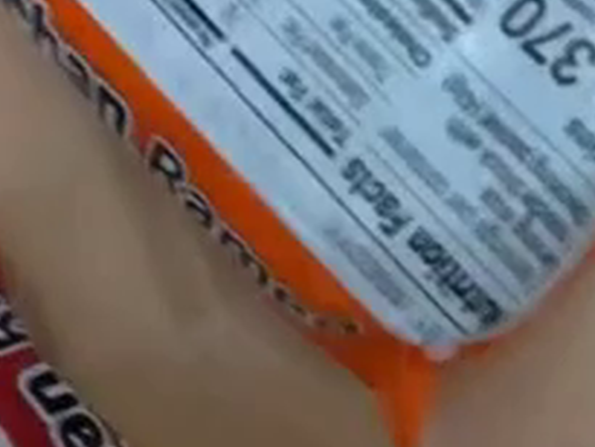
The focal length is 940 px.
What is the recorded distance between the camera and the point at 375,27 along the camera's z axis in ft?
0.36

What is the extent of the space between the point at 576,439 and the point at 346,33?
63 mm

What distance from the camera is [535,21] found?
0.11m

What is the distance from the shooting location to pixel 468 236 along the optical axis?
104 mm

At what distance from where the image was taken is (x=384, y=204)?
107 millimetres

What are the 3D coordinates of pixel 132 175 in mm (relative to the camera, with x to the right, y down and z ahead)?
(-26, -7, 150)

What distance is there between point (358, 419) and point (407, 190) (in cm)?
4.3

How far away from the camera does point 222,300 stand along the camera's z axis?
0.14 m

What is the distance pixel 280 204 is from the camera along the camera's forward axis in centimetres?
11.0

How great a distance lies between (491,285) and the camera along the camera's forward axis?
106 millimetres

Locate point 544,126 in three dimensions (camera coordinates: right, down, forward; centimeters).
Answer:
(2.7, -1.0, 10.4)

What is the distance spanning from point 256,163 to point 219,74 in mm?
12

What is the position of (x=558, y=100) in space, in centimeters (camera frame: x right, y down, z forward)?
(2.8, -1.3, 10.4)

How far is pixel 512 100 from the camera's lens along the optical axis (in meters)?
0.10

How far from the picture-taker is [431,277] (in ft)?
0.34
